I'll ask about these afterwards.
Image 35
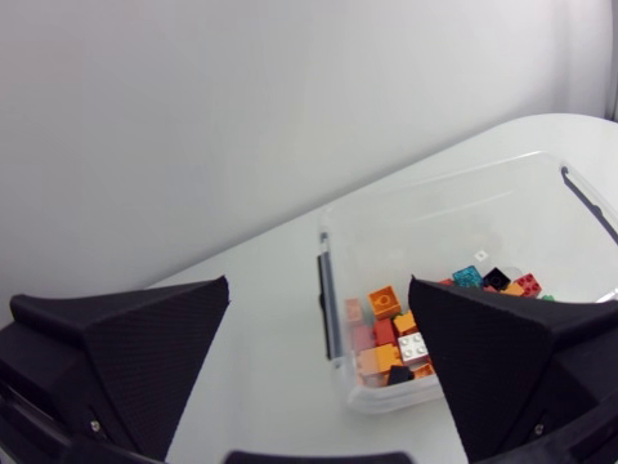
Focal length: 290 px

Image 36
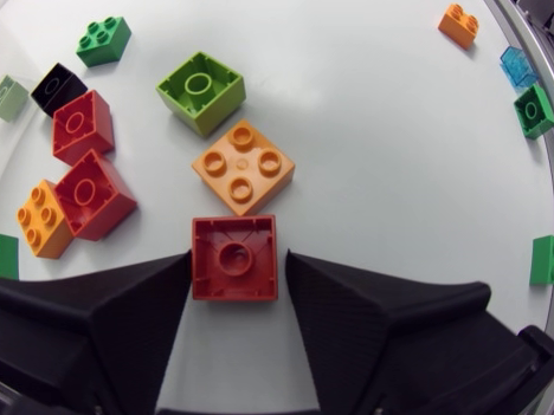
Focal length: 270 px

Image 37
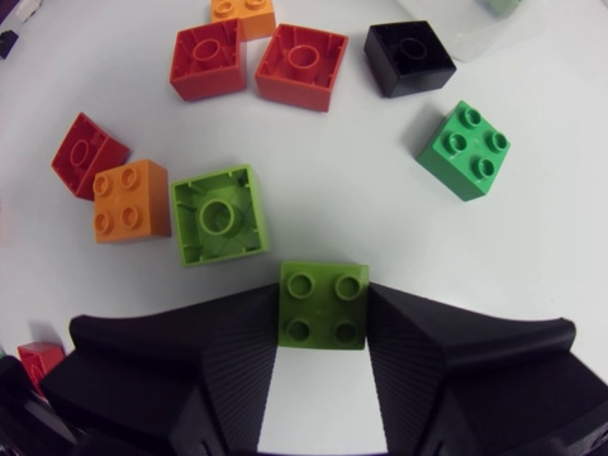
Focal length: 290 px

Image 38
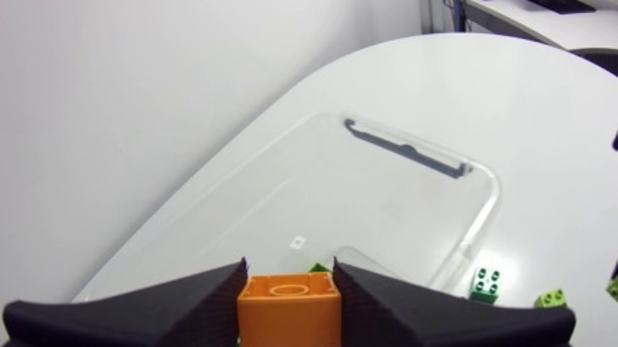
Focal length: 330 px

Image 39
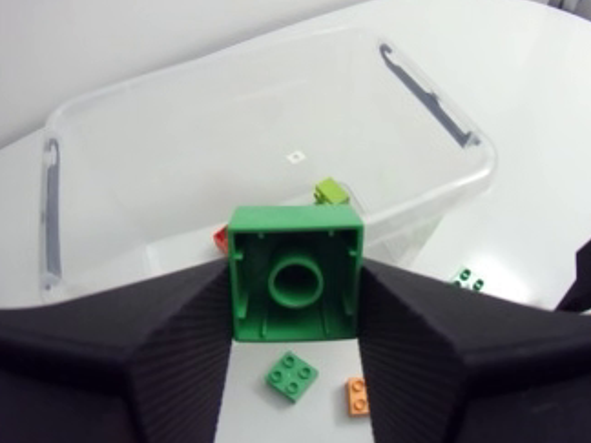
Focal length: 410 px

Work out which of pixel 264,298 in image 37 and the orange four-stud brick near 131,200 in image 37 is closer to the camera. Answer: pixel 264,298 in image 37
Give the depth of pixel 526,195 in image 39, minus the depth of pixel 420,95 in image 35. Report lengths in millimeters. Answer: -77 millimetres
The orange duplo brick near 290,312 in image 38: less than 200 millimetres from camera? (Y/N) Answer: Y
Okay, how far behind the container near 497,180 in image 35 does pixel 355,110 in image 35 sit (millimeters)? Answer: roughly 231 millimetres
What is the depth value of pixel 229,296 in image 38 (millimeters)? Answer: roughly 82 millimetres
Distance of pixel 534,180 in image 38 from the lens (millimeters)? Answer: roughly 399 millimetres
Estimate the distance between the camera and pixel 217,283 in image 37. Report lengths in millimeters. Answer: roughly 118 millimetres
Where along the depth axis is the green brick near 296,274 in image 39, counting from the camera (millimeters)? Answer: roughly 111 millimetres
